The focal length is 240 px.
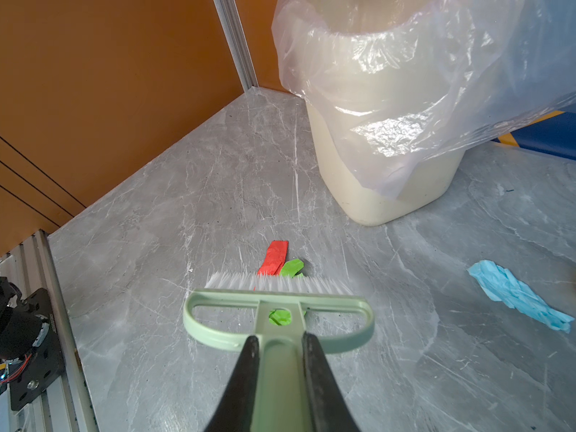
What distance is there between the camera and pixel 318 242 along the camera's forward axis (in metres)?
0.40

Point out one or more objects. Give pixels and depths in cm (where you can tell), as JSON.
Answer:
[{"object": "white-bristled brush", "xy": [277, 318]}, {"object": "cream bin", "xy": [355, 194], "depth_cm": 34.0}, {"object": "floppy clear liner", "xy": [449, 75]}]

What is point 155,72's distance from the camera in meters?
0.64

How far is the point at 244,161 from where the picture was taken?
57.7cm

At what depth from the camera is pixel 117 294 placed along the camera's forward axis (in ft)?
1.41

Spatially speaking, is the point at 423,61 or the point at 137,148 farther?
the point at 137,148

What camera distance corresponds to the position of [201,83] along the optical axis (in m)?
0.74

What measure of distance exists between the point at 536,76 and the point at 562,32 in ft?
0.09

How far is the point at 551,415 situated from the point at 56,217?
94.5 cm

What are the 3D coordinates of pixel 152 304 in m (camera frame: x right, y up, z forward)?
(-0.225, -0.137, 0.402)

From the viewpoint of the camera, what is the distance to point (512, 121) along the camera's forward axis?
9.42 inches

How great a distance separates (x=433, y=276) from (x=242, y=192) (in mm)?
366

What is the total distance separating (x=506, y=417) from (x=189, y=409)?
0.34 m

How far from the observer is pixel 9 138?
0.50 m

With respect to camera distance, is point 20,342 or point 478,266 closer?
point 478,266

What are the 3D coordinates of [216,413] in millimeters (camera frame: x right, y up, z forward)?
(-16, -41, 55)

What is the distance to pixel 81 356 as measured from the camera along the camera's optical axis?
1.225 feet
